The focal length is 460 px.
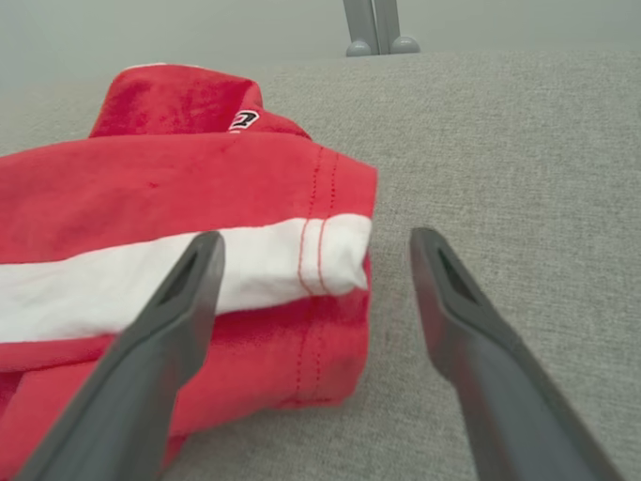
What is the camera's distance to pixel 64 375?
149 mm

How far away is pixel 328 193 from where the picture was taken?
0.133 m

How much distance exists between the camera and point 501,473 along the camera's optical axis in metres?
0.066

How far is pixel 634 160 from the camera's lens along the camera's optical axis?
0.204m

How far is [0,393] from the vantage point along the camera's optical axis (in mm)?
181

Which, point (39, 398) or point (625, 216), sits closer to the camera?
point (39, 398)

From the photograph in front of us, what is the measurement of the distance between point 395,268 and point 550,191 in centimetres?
7.7

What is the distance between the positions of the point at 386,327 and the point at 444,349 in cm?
8.6

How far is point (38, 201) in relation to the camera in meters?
0.190

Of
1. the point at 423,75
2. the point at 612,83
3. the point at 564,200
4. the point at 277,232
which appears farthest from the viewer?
the point at 423,75

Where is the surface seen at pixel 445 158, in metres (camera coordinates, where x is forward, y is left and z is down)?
(0.231, -0.062, -0.041)

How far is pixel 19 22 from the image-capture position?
2.816 ft

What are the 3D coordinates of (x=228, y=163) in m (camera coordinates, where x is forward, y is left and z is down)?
(0.152, 0.031, -0.025)

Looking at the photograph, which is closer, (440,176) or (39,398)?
(39,398)

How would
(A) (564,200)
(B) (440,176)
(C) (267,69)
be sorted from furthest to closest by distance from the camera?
(C) (267,69)
(B) (440,176)
(A) (564,200)

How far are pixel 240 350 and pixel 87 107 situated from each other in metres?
0.351

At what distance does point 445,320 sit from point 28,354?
14.5 cm

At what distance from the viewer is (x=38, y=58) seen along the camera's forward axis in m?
0.917

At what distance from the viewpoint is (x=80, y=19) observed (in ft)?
2.647

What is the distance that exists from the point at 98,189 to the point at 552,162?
0.641 ft

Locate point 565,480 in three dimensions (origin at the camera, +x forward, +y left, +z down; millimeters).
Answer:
(60, -30, 30)

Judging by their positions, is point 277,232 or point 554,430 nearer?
point 554,430

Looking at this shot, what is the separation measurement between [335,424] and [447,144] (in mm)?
150
